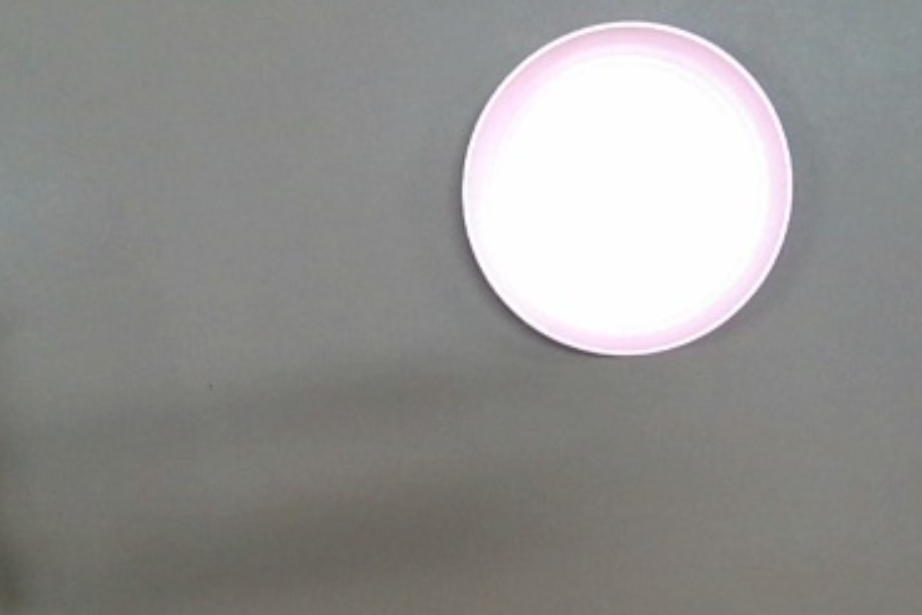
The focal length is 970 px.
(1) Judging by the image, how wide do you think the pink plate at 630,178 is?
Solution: Around 7.7 inches across.
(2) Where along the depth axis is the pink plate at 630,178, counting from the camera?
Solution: 23.2 inches from the camera.
